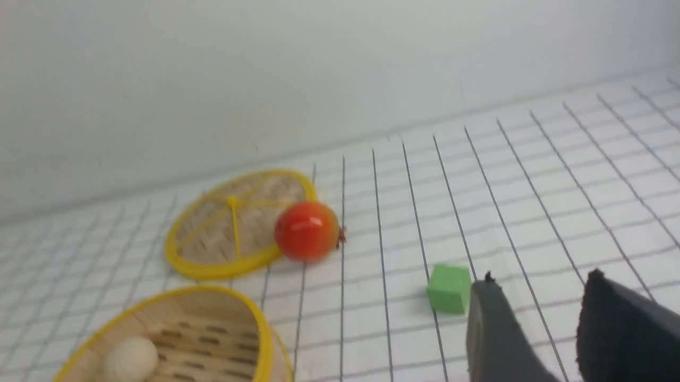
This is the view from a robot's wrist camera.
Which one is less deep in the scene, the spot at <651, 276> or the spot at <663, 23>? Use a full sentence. Depth-wise, of the spot at <651, 276> and the spot at <663, 23>, the nearer is the spot at <651, 276>.
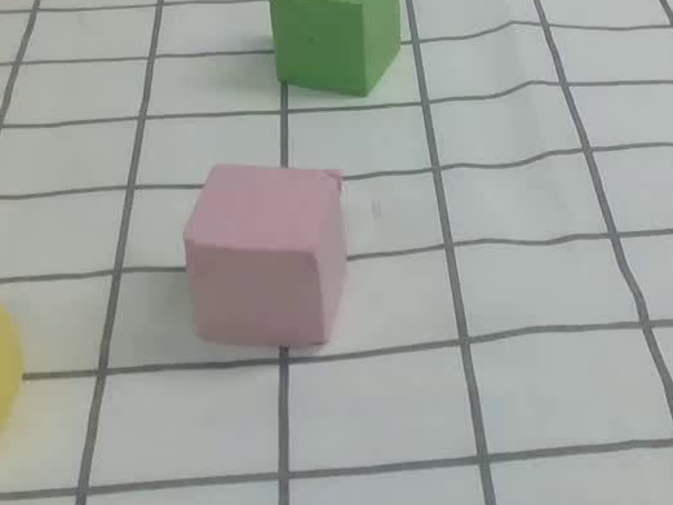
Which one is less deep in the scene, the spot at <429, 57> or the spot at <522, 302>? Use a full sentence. Depth-wise, of the spot at <429, 57> and the spot at <522, 302>, the nearer is the spot at <522, 302>.
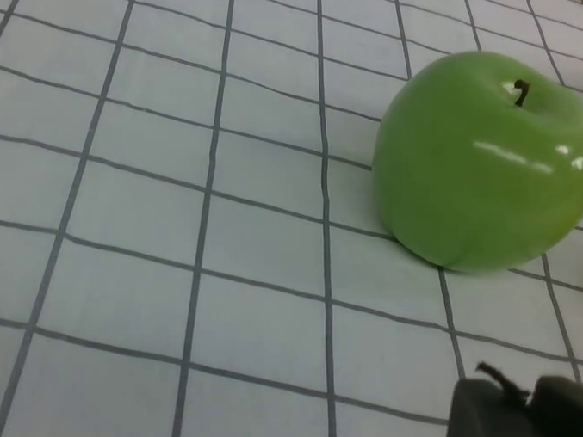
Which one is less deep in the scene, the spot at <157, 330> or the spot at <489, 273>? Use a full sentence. Depth-wise, of the spot at <157, 330> and the spot at <489, 273>, the nearer is the spot at <157, 330>.
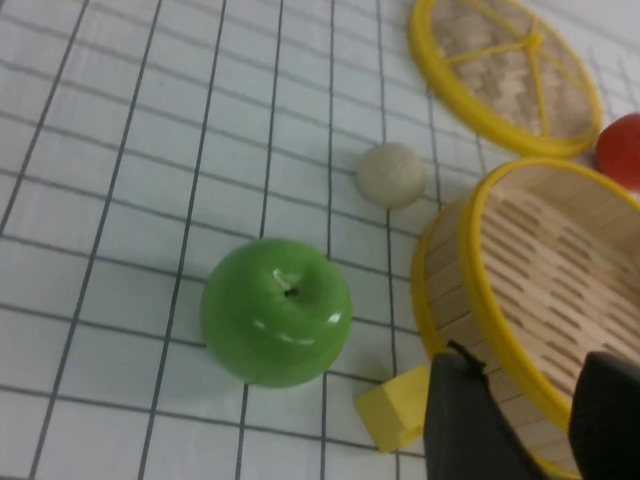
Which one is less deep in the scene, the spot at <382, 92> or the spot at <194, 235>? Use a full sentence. Depth-wise, of the spot at <382, 92> and the spot at <194, 235>, the nearer is the spot at <194, 235>.
